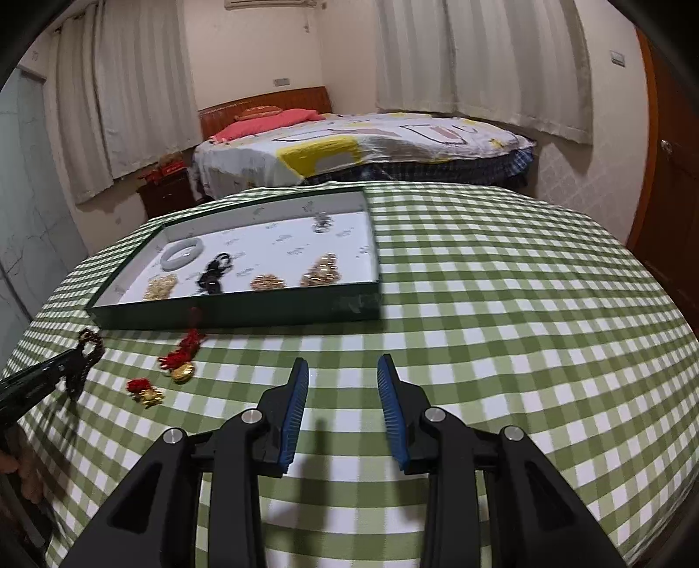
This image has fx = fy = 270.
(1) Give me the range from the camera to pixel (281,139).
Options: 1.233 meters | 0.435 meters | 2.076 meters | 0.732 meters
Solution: 0.732 meters
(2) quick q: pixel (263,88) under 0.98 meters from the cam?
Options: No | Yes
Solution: No
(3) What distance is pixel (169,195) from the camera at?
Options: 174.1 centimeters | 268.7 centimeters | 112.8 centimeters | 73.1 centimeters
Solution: 174.1 centimeters
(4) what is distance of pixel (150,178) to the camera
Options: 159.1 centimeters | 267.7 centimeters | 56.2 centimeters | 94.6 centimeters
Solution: 159.1 centimeters
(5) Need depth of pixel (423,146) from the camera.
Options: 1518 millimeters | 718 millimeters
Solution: 718 millimeters
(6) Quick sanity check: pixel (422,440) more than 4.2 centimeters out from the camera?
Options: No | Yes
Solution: Yes
